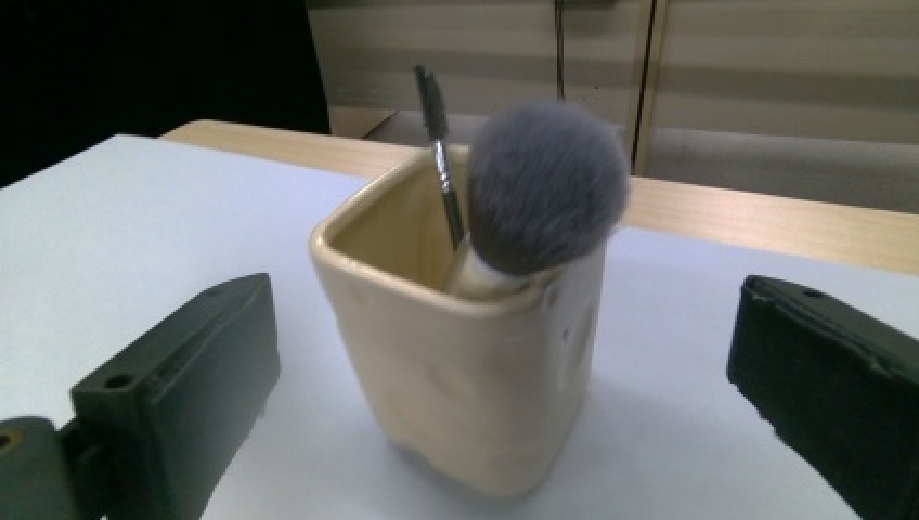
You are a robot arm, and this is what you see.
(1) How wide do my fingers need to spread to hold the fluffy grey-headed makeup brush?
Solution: 29 millimeters
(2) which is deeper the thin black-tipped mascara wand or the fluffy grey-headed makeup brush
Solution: the thin black-tipped mascara wand
